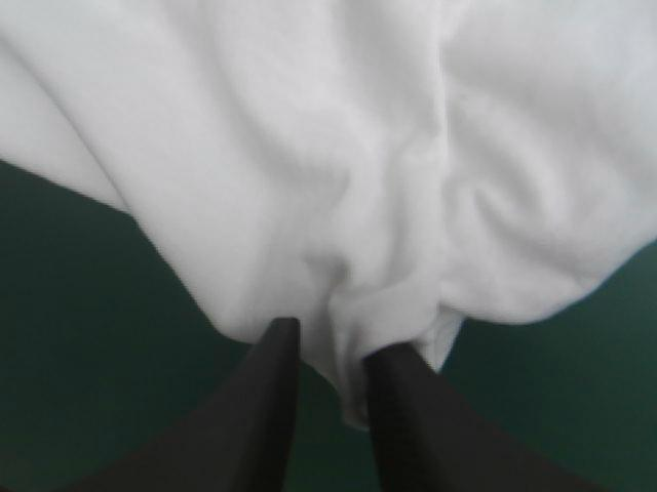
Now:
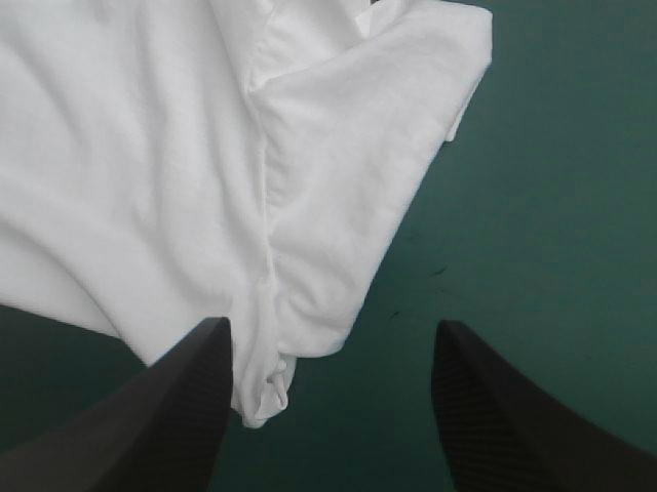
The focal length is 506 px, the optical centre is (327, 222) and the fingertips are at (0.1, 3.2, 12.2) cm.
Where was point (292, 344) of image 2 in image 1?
[470, 291]
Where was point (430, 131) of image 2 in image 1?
out of view
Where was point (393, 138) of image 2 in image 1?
out of view
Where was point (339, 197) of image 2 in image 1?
out of view
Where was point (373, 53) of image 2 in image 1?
out of view
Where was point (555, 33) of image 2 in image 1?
out of view
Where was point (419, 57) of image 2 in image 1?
out of view
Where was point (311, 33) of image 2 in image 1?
out of view
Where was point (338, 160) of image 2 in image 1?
out of view
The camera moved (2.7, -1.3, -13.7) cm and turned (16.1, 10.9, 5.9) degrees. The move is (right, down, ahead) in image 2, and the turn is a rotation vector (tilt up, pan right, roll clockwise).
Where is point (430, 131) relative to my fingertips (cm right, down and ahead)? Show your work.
In image 1: out of view, so can't triangulate
Estimated depth ≈ 24.0 cm
Right of the camera = (x - centre x) × depth / focal length = (430 - 327) × 24.0 / 506 = 4.9 cm
Down from the camera = (y - centre y) × depth / focal length = (131 - 222) × 24.0 / 506 = -4.3 cm
Offset = (right, down, depth) - fingertips = (4.9, -4.3, 24.0) - (0.1, 3.2, 12.2) = (4.8, -7.5, 11.8) cm
Between the fingers? no
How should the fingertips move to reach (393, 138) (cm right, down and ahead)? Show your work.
In image 1: out of view, so can't triangulate
Estimated depth ≈ 24.3 cm
Right of the camera = (x - centre x) × depth / focal length = (393 - 327) × 24.3 / 506 = 3.2 cm
Down from the camera = (y - centre y) × depth / focal length = (138 - 222) × 24.3 / 506 = -4.0 cm
Offset = (right, down, depth) - fingertips = (3.2, -4.0, 24.3) - (0.1, 3.2, 12.2) = (3.1, -7.2, 12.1) cm
Between the fingers? no
